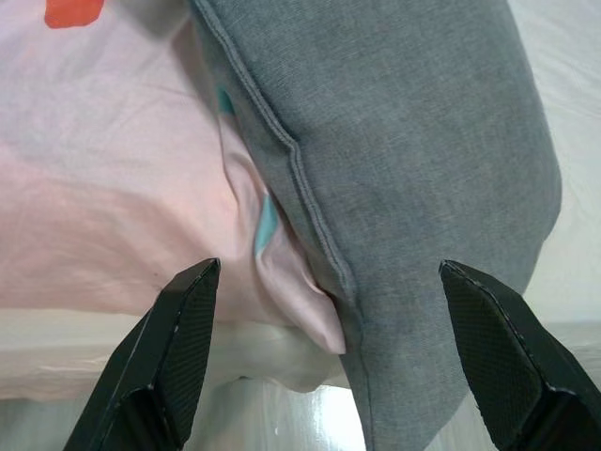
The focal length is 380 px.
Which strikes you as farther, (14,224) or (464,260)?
(14,224)

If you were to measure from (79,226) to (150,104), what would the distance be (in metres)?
0.089

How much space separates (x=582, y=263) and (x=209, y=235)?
0.338 m

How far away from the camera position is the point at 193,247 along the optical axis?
23.4 cm

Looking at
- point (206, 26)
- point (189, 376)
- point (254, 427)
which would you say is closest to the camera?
point (189, 376)

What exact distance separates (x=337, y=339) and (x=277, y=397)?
1.808 feet

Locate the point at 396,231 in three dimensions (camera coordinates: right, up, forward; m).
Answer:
(0.045, -0.005, 0.169)

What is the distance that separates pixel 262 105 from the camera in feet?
0.538

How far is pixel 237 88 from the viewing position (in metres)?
0.171

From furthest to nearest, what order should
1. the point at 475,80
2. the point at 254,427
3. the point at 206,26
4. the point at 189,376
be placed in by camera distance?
the point at 254,427 > the point at 475,80 > the point at 206,26 > the point at 189,376

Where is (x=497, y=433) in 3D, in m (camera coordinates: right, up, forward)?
(0.044, -0.047, 0.081)

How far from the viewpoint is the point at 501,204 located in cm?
19.0

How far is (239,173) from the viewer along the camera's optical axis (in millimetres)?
221

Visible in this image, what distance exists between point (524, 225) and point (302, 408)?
59.6 centimetres

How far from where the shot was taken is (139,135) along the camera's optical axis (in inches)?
9.05

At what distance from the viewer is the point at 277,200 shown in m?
0.207

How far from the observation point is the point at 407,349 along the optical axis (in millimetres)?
180

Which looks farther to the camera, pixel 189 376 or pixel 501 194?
pixel 501 194

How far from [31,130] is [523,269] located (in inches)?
11.97

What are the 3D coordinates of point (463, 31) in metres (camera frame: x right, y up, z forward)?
(0.082, 0.092, 0.183)

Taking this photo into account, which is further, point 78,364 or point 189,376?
point 78,364

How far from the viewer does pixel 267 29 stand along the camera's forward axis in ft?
0.498

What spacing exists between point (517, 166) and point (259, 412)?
0.635 metres
